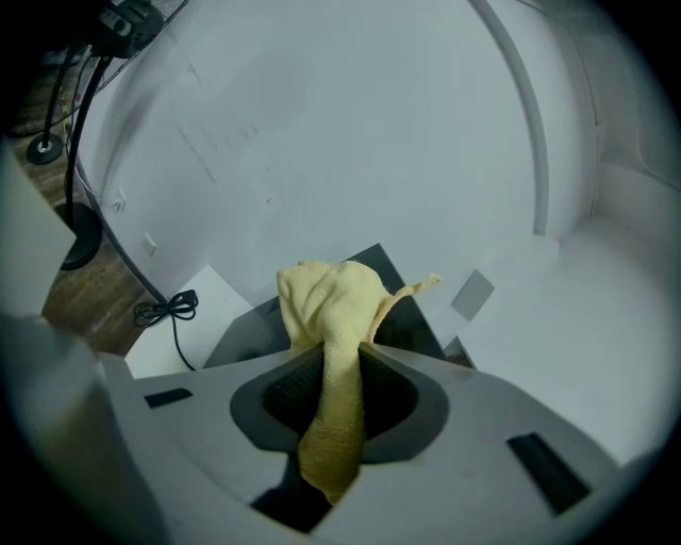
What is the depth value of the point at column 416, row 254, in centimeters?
59 centimeters.
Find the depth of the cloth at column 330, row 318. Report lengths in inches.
4 inches.
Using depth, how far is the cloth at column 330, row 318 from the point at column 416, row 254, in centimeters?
58 centimeters.
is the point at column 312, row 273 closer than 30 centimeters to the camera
Yes.
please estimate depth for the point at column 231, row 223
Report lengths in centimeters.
48 centimeters.
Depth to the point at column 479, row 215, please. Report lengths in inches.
20 inches.
